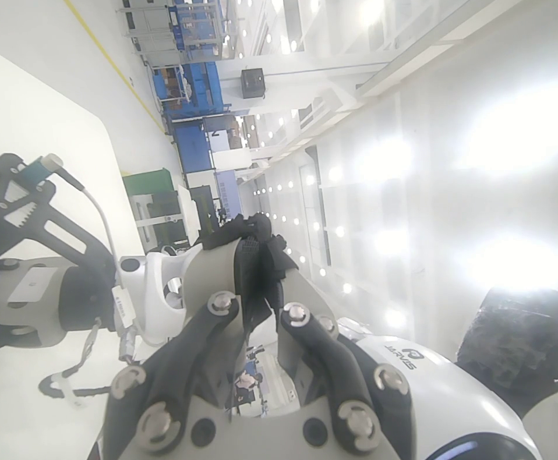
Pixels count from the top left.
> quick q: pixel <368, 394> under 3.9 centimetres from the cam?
No
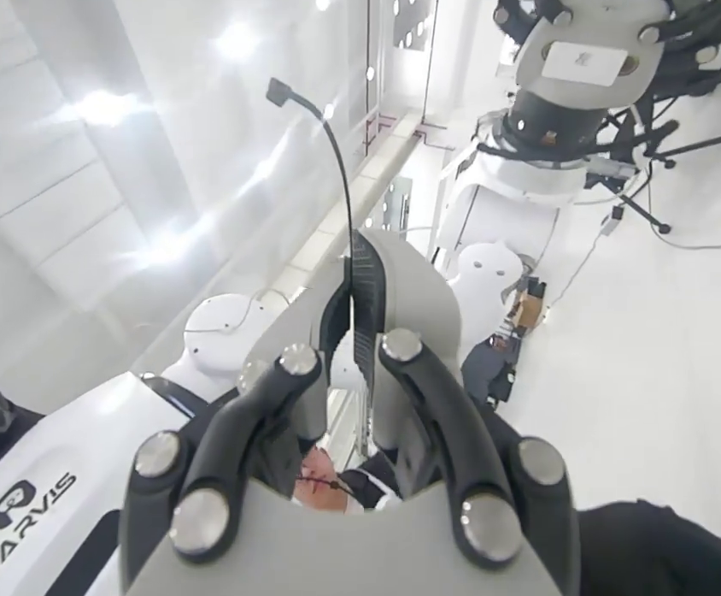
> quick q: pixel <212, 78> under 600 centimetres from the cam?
Yes
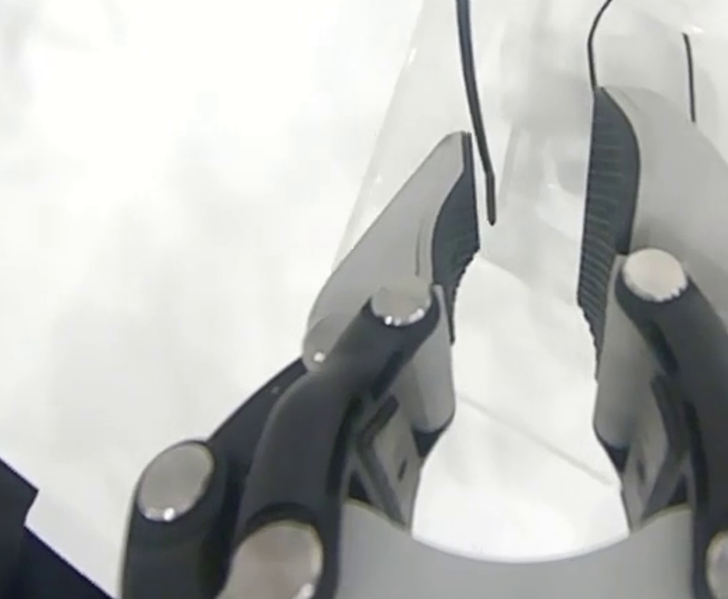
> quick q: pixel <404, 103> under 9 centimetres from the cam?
No
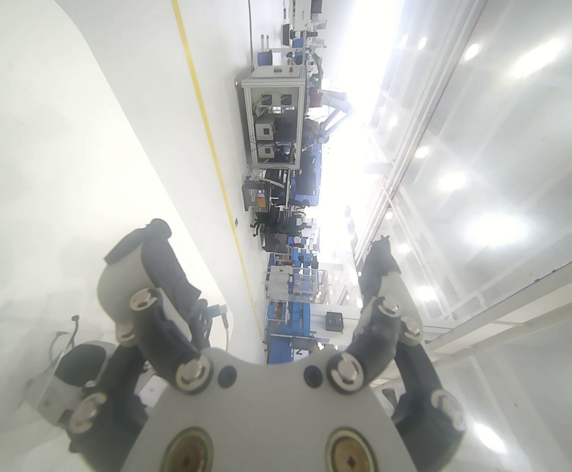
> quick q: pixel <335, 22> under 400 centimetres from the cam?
No
